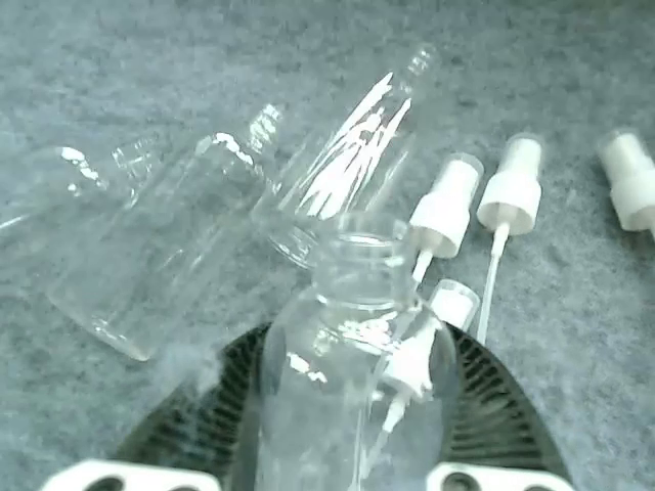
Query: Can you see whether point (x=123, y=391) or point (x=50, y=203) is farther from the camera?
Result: point (x=50, y=203)
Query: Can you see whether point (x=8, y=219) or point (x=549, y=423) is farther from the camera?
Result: point (x=8, y=219)
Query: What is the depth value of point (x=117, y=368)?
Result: approx. 7.1in
